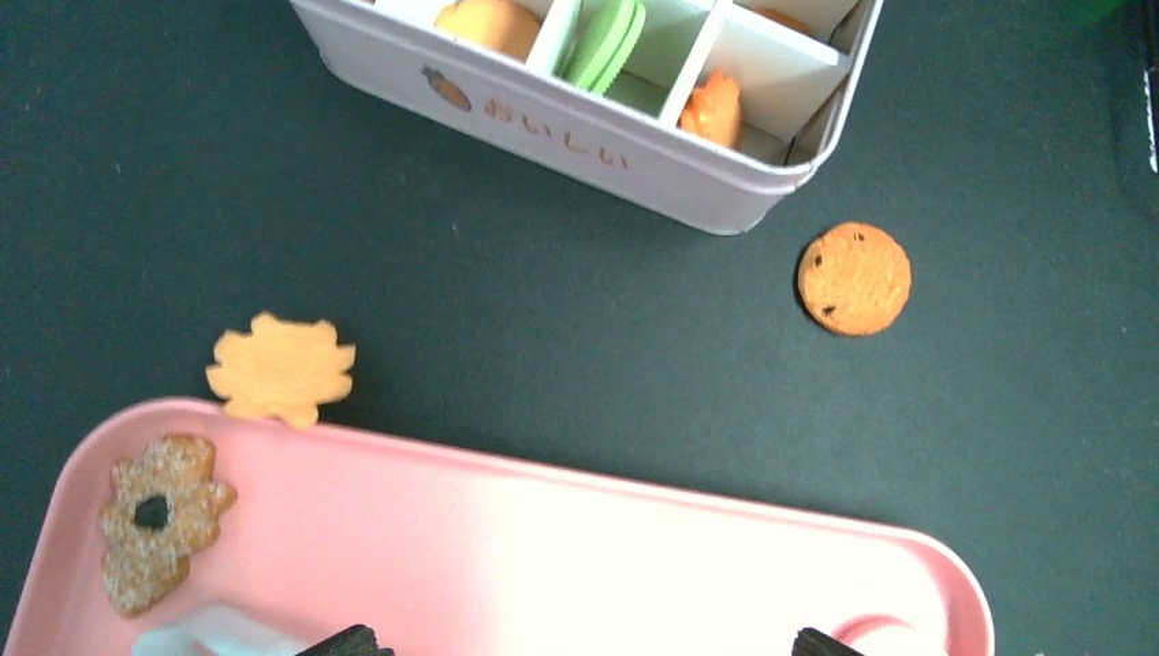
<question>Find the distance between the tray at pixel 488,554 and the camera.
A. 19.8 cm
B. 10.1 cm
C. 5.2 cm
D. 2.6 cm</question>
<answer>A.</answer>
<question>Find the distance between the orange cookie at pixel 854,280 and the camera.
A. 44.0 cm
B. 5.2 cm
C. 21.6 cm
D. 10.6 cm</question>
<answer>C.</answer>
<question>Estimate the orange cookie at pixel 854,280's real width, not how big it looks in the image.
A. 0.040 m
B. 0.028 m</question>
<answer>A.</answer>
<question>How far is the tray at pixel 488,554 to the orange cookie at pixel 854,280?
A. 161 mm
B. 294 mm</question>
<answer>A.</answer>
